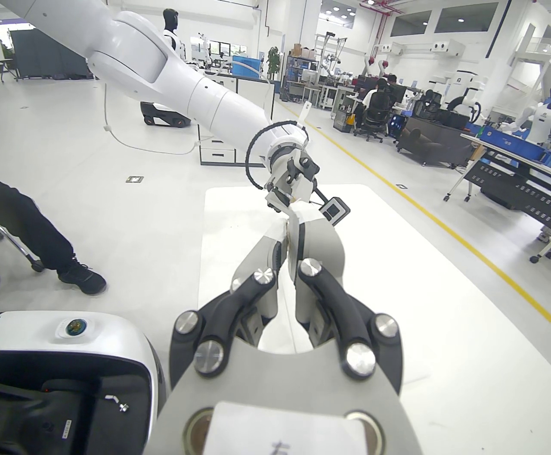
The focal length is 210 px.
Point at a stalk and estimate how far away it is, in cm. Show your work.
Location: (333, 209)
Opposite edges: (327, 201), (342, 218)
Apparent size = √((342 - 327)² + (218 - 201)²) = 23 px
Actual size ≈ 3.7 cm
Depth = focal length · actual size / apparent size = 210 · 3.7 / 23 = 33.8 cm
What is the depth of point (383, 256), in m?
0.49
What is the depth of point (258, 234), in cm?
50.9
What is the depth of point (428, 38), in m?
5.02
